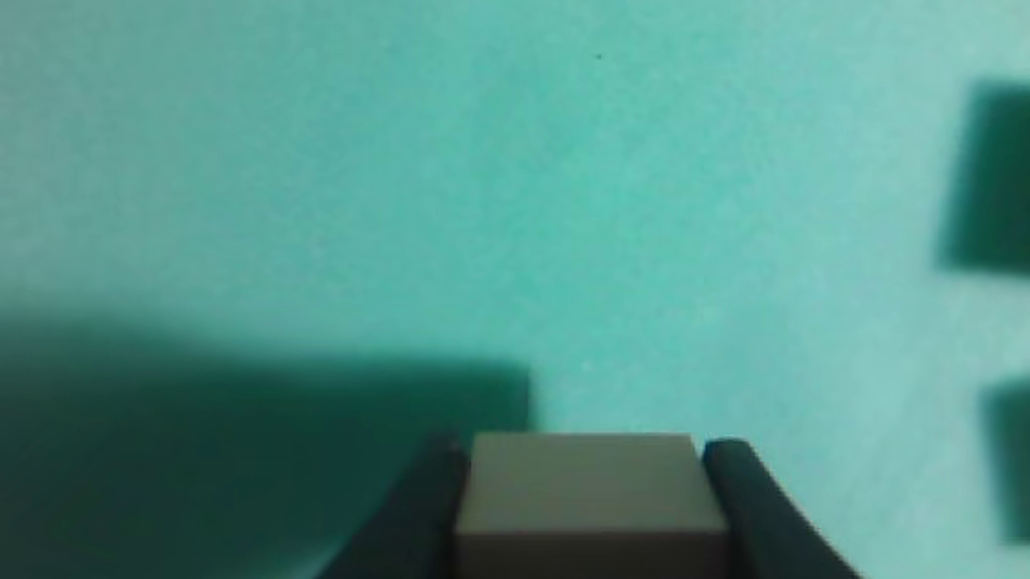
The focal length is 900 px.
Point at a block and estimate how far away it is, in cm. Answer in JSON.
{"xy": [592, 537], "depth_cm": 9.8}
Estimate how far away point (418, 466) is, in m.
0.11
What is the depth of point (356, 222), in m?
0.14
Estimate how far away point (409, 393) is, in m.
0.15
